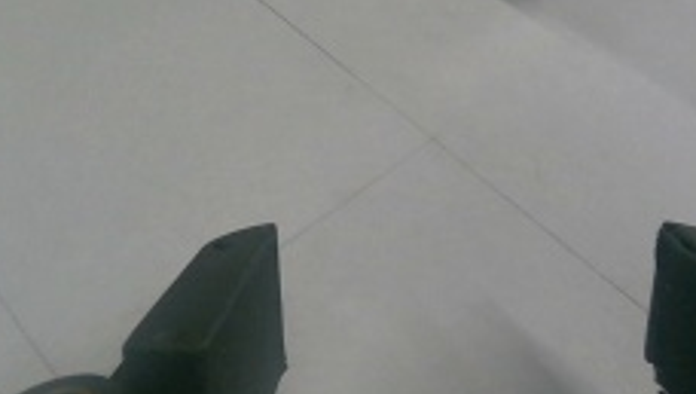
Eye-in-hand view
Depth to the spot at pixel (312, 209), please.
[A] 8.7 cm
[B] 14.7 cm
B

Give me the depth of the spot at pixel (236, 325).
[A] 12.0 cm
[B] 18.9 cm
[C] 7.7 cm
C

How much depth separates the spot at pixel (554, 364) from the spot at pixel (114, 38)?
[A] 5.5 cm
[B] 11.1 cm
A

Distance of the spot at pixel (312, 209) relative to the spot at pixel (184, 193)?
[A] 2.9 cm
[B] 5.5 cm
A

I want the one farther from the camera, the spot at pixel (184, 193) or the spot at pixel (514, 47).
[A] the spot at pixel (184, 193)
[B] the spot at pixel (514, 47)
B

What distance is the spot at pixel (309, 316) from the camera at?
[A] 48.9 cm
[B] 13.3 cm
[C] 25.4 cm
B

The spot at pixel (114, 38) is how far from the spot at pixel (309, 316)?
[A] 22.0 cm
[B] 14.5 cm
[C] 9.5 cm
[D] 6.3 cm
C

